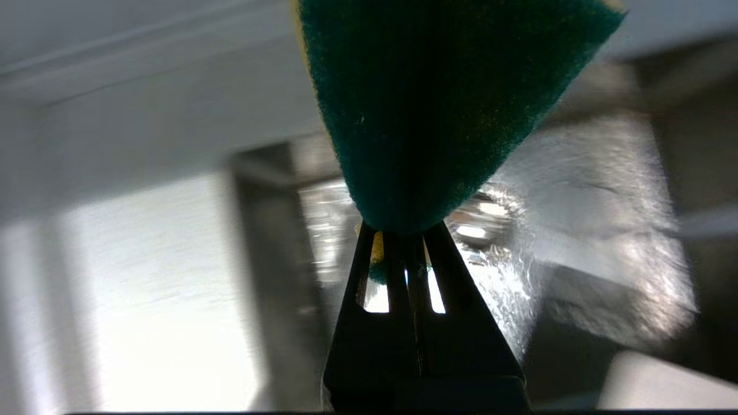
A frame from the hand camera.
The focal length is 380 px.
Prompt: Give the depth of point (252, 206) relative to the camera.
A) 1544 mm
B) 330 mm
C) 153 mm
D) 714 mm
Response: B

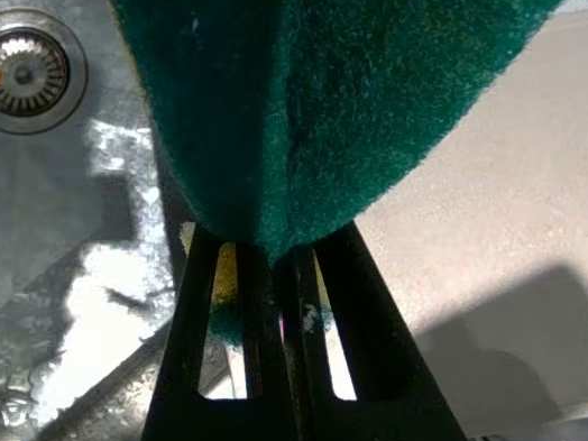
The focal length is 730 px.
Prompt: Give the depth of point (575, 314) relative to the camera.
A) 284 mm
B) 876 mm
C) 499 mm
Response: C

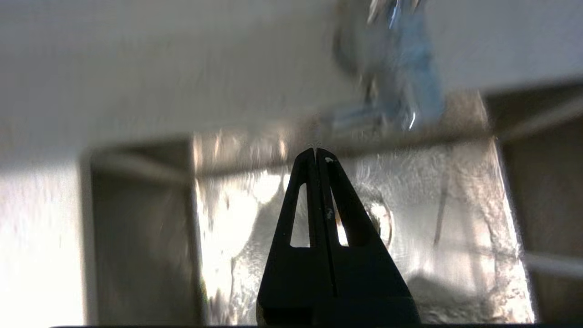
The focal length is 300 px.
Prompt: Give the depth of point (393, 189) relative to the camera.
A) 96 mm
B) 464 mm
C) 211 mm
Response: B

